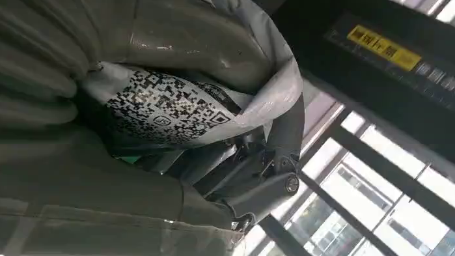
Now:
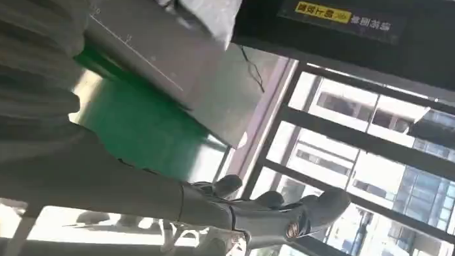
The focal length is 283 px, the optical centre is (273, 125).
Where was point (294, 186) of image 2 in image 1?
[322, 207]
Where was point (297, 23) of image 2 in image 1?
[345, 53]
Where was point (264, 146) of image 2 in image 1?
[303, 157]
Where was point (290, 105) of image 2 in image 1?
[343, 124]
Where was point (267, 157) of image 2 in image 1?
[304, 169]
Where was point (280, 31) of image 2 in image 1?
[321, 57]
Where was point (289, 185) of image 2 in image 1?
[318, 204]
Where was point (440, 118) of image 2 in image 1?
out of view
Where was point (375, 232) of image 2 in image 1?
out of view
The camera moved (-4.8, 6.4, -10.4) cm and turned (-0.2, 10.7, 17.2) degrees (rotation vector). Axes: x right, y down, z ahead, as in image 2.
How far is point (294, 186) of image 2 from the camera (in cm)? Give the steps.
Match in image 1: (322, 207)
Lens distortion: small
Corrected for the turn = (322, 207) rotated by (0.2, -10.7, -17.2) degrees = (291, 194)
Disparity in y = 194 − 186 = 8 px, too small to triangulate
Depth ≈ 286.0 cm
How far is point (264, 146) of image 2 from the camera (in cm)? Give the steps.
Match in image 1: (303, 157)
Lens distortion: small
Corrected for the turn = (303, 157) rotated by (0.2, -10.7, -17.2) degrees = (259, 153)
Disparity in y = 153 − 146 = 7 px, too small to triangulate
Depth ≈ 302.5 cm
